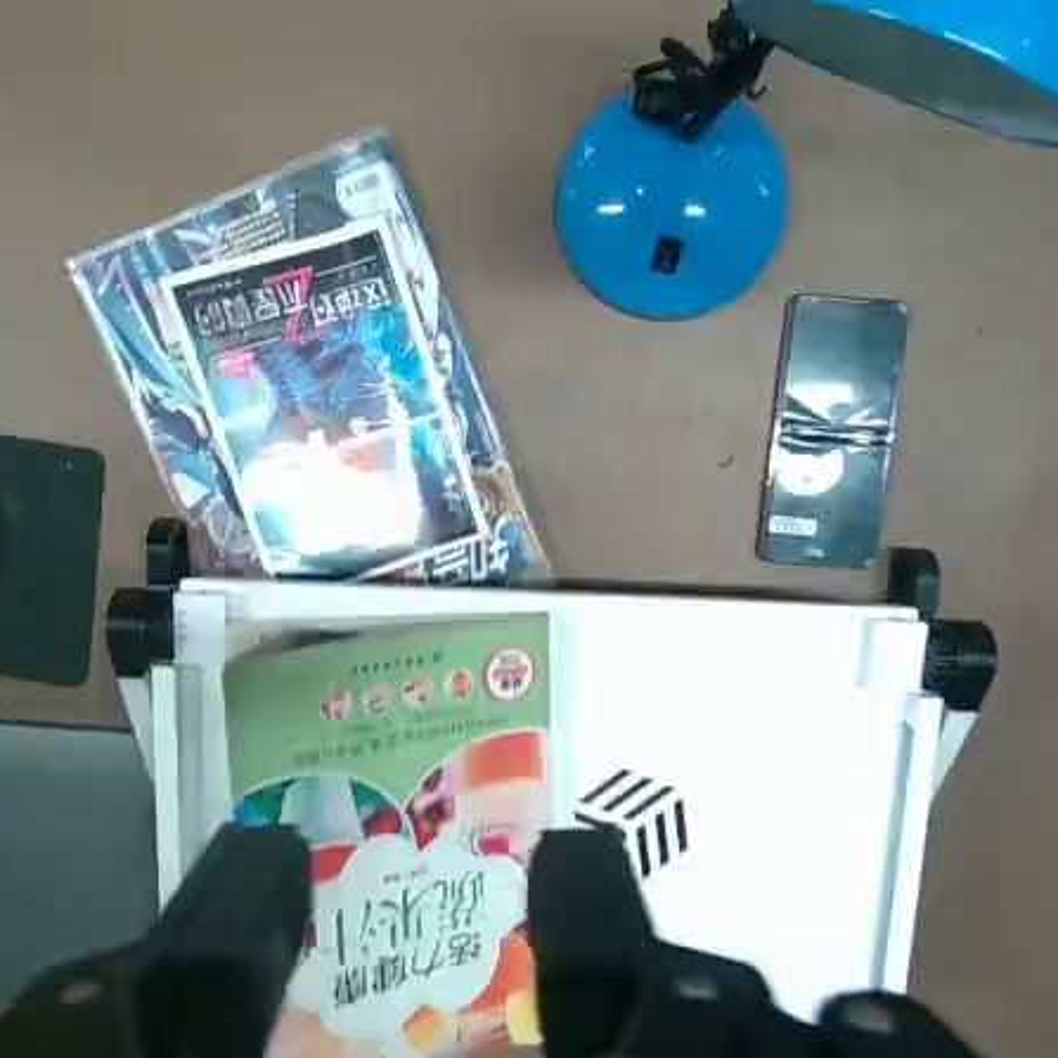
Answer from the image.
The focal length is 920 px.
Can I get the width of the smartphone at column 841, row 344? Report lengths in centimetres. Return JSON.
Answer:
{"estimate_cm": 7.6}
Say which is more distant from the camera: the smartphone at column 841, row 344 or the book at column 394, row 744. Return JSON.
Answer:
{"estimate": "smartphone"}
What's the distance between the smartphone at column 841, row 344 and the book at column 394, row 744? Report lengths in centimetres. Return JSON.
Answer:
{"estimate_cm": 37.1}
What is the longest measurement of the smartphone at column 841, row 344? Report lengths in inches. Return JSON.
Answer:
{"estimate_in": 6.6}
